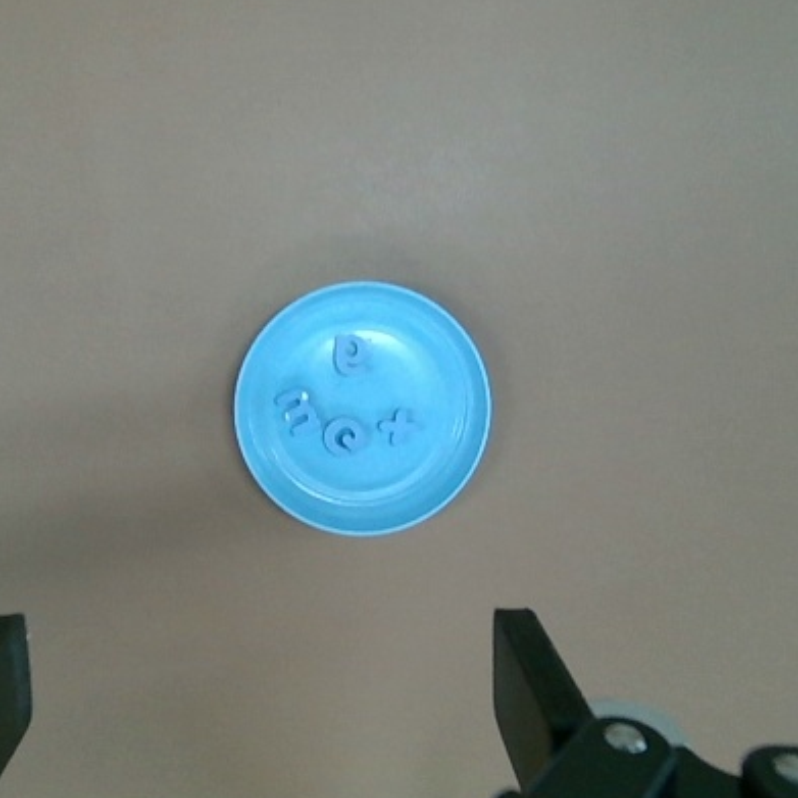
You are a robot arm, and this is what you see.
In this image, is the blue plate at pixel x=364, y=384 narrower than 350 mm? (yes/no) yes
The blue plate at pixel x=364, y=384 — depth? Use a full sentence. From the lens, the blue plate at pixel x=364, y=384 is about 627 mm away.
